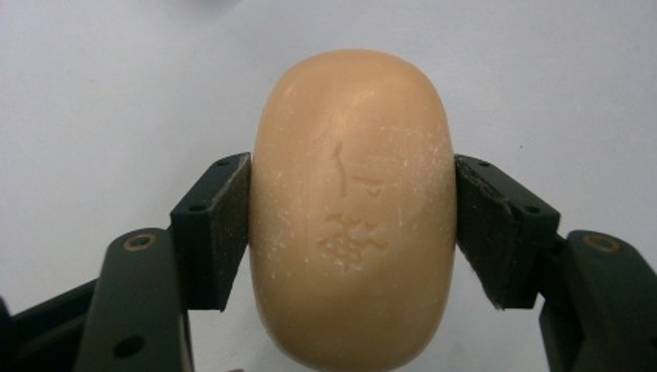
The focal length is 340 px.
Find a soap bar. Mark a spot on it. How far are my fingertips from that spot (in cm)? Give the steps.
Where the fingertips would meet: pixel (343, 171), depth ≈ 10.8 cm
Soap bar: pixel (352, 213), depth ≈ 7.8 cm
Ahead = object depth - fingertip depth = 7.8 - 10.8 = -3.0 cm
Right of the fingertips ≈ 0.1 cm
Down from the fingertips ≈ 1.1 cm
Distance = sqrt(ahead^2 + right^2 + down^2) = sqrt((-3.0)^2 + 0.1^2 + 1.1^2) = 3.2 cm
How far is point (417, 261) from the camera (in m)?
0.081
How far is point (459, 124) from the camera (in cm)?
18.4
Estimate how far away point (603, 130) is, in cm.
17.9
